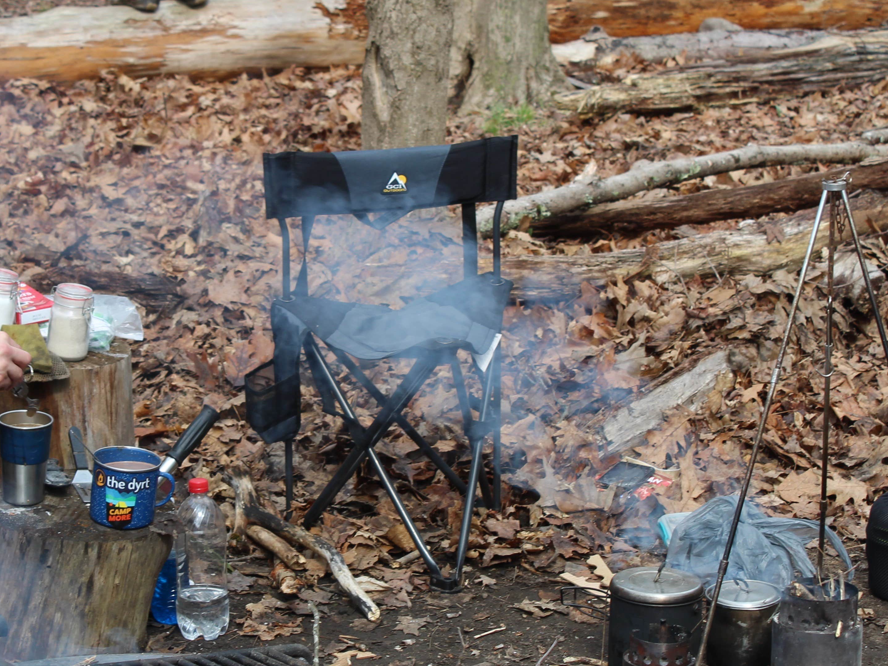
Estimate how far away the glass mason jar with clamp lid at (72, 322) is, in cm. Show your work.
Endpoints: (74, 283), (66, 360)
Physical size ~ 25.4 cm
Apparent size = sqrt((74 - 66)**2 + (360 - 283)**2) = 77 px
Focal length ~ 1260 px
Depth = focal length * physical size / apparent size = 1260 * 25.4 / 77 = 415.6 cm
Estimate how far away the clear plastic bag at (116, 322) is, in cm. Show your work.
Endpoints: (104, 294), (104, 351)
Physical size ~ 20.8 cm
Apparent size = 351 - 294 = 57 px
Depth = focal length * physical size / apparent size = 1260 * 20.8 / 57 = 459.8 cm
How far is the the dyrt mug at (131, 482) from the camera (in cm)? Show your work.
Endpoints: (91, 487), (173, 487)
Physical size ~ 22.9 cm
Apparent size = 173 - 91 = 82 px
Depth = focal length * physical size / apparent size = 1260 * 22.9 / 82 = 351.9 cm
